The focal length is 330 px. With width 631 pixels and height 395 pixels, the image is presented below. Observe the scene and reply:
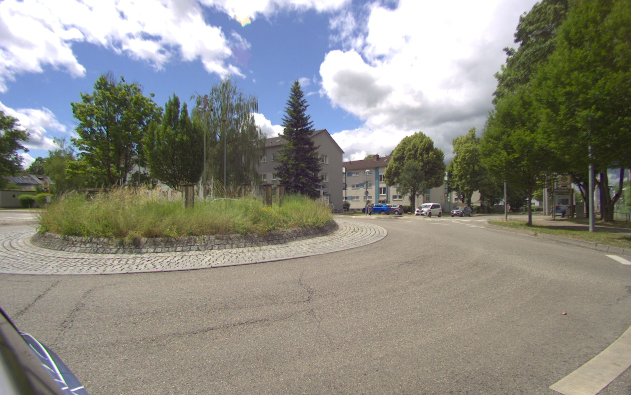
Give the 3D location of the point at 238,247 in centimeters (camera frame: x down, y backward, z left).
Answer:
(143, -940, 208)

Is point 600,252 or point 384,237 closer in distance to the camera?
point 600,252

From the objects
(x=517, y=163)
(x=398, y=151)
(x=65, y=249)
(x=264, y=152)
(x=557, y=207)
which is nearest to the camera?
(x=65, y=249)

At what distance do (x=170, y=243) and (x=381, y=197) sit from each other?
61.3 m

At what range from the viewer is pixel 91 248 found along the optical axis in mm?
8966

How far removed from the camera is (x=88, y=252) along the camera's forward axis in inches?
350

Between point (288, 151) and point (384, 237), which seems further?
point (288, 151)

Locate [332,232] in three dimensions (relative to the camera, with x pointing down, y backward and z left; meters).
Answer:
(1.37, -12.93, -0.85)

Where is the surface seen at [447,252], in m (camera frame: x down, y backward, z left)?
(1.55, -9.27, -3.87)

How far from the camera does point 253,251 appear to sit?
31.1ft

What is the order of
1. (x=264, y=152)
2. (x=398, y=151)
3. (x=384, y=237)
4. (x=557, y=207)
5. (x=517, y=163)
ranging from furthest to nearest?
1. (x=398, y=151)
2. (x=264, y=152)
3. (x=557, y=207)
4. (x=517, y=163)
5. (x=384, y=237)

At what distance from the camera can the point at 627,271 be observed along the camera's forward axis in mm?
6818

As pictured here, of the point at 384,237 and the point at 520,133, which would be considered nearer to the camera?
the point at 384,237

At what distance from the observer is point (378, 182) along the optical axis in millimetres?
68302

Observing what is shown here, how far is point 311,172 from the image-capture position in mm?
40270

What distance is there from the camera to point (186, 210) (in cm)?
1102

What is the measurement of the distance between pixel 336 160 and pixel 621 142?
44421 millimetres

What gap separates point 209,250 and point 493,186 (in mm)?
65643

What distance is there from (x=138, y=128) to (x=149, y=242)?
3710cm

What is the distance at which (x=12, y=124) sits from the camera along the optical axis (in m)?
50.0

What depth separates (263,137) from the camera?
41.0m

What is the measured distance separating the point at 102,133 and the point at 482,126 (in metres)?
42.5

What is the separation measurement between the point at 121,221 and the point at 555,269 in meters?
11.0
